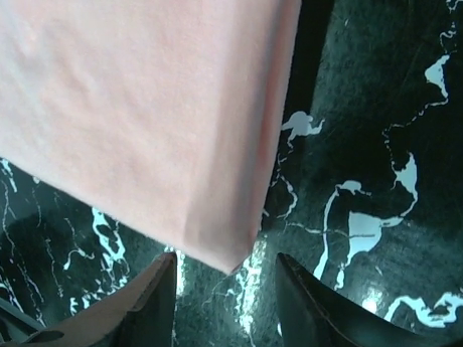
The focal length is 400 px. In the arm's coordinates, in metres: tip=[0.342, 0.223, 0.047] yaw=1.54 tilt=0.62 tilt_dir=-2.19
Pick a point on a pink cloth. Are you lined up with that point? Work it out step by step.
Pink cloth: at (128, 83)
Spot straight below the gripper: (236, 249)
Error right in the picture ~ -0.047 m
Error up in the picture ~ 0.059 m
Picture right, in the arm's axes = (cos(yaw), sin(yaw)) = (cos(1.54), sin(1.54)) = (0.031, 1.000)
Picture up, in the arm's axes = (-sin(yaw), cos(yaw)) = (-1.000, 0.031)
Move = error right * picture right + error up * picture up = -0.047 * (0.031, 1.000) + 0.059 * (-1.000, 0.031) = (-0.060, -0.045) m
Target = tip + move = (0.342, 0.223) + (-0.060, -0.045) = (0.282, 0.178) m
Length of the move = sqrt((-0.060)**2 + (-0.045)**2) = 0.075 m
Lined up (within 0.02 m)? 0.075 >= 0.02, so no
